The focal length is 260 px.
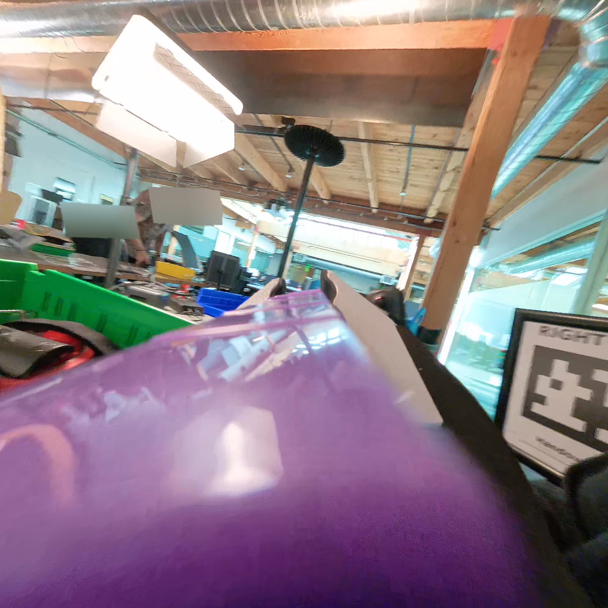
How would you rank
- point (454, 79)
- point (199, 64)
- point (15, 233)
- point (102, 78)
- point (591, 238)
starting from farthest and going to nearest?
point (591, 238) → point (454, 79) → point (15, 233) → point (102, 78) → point (199, 64)

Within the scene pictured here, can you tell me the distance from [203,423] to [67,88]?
16.517 feet

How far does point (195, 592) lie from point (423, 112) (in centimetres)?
251.4

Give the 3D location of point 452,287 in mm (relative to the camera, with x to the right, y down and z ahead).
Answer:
(905, -101, 1549)

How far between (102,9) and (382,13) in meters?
2.26

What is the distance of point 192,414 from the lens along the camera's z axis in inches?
2.59

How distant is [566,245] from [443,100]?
282.8 centimetres

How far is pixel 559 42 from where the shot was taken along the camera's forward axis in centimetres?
151.5

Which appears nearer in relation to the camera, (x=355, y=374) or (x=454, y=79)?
(x=355, y=374)

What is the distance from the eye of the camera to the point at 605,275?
217.0 cm

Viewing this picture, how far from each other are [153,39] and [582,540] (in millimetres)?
855

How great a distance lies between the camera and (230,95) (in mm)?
534

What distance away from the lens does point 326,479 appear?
0.05 meters

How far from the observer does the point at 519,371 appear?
539mm

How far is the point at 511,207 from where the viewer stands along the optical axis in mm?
4162

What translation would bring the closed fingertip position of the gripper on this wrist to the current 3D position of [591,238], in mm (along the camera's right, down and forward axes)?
(3206, -710, 2694)

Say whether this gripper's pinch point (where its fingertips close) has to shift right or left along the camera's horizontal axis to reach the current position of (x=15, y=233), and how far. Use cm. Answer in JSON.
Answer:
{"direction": "left", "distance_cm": 173.2}

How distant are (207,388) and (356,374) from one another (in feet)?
0.14

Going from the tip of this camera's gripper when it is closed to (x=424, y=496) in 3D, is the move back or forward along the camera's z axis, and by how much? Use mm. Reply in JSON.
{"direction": "back", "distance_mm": 105}

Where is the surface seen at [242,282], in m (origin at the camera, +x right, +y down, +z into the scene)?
(-0.667, -0.233, 2.776)

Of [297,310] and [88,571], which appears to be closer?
[88,571]

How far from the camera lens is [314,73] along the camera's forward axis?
210.4 centimetres

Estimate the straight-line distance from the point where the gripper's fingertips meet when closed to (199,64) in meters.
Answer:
0.58

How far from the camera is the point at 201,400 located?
0.228 feet

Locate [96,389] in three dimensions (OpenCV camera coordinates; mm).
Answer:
(-61, 25, 75)

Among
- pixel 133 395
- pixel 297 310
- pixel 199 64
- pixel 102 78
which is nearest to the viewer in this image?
pixel 133 395
